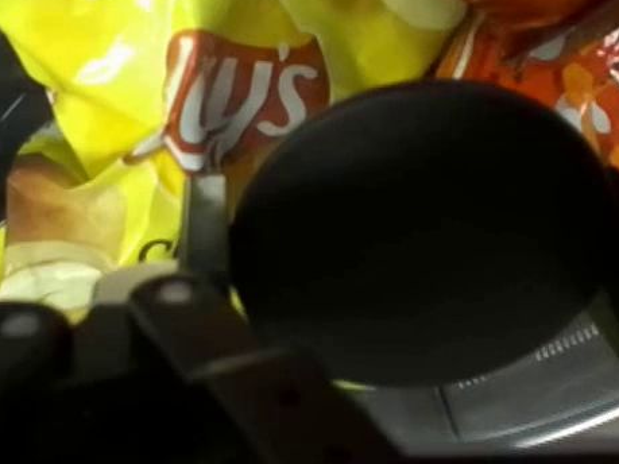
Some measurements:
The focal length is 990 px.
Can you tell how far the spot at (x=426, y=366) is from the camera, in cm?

Roughly 16.0 centimeters.

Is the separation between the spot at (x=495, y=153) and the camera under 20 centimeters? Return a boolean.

true

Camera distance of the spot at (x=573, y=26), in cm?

I'd estimate 20.6 centimeters.

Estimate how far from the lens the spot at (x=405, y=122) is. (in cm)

The depth is 14.4 centimeters.

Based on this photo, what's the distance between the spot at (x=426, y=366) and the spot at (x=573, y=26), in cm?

It comes to 8.6 centimeters.

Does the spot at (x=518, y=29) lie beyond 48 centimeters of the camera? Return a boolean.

false

